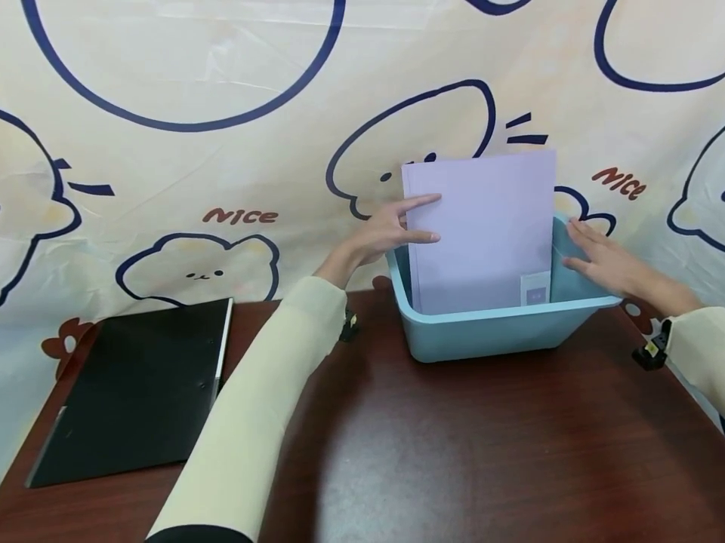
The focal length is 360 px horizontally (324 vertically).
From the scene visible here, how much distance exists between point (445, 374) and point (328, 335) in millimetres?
267

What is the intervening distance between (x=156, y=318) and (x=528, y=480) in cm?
67.1

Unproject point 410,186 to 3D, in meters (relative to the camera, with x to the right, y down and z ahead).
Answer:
(0.074, -0.145, 0.550)

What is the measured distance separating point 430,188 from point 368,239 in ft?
0.55

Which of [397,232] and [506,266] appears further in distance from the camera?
[506,266]

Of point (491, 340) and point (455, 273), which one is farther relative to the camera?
point (455, 273)

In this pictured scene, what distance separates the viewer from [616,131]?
0.54m

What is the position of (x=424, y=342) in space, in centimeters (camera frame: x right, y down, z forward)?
(9.7, 12.3, 55.6)

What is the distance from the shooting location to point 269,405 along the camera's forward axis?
333 mm

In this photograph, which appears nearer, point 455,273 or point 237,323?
point 455,273

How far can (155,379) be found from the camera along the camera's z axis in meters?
0.58

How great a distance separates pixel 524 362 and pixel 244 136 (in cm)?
55.8

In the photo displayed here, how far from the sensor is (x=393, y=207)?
0.53 metres

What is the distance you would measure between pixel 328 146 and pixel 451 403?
44.9cm

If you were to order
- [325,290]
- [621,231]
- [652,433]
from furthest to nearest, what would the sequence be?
[621,231]
[652,433]
[325,290]

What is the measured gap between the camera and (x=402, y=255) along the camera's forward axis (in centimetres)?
57.5

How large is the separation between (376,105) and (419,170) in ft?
0.51

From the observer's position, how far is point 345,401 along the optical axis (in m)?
0.56

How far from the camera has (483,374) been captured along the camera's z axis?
57.9 cm

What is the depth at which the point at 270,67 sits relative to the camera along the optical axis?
1.250ft

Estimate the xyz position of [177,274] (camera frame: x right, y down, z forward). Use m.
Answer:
(-0.311, 0.006, 0.629)

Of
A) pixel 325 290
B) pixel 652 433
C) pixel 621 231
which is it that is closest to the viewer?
pixel 325 290

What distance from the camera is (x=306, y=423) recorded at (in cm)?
53.4
